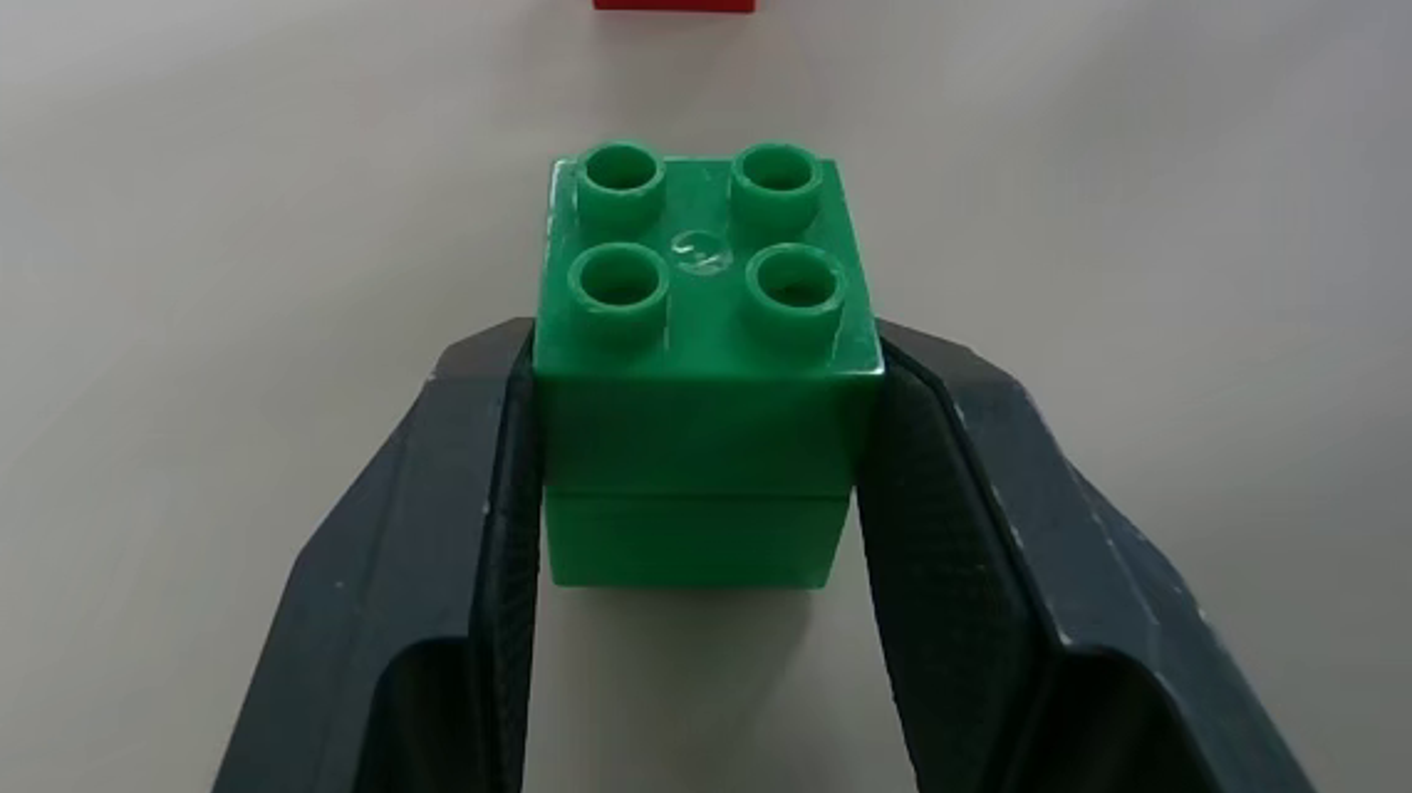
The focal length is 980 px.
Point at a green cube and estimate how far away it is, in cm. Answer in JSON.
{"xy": [707, 348], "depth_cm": 8.7}
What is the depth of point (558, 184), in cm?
10.4
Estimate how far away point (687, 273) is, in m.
0.094
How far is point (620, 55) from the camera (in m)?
0.183
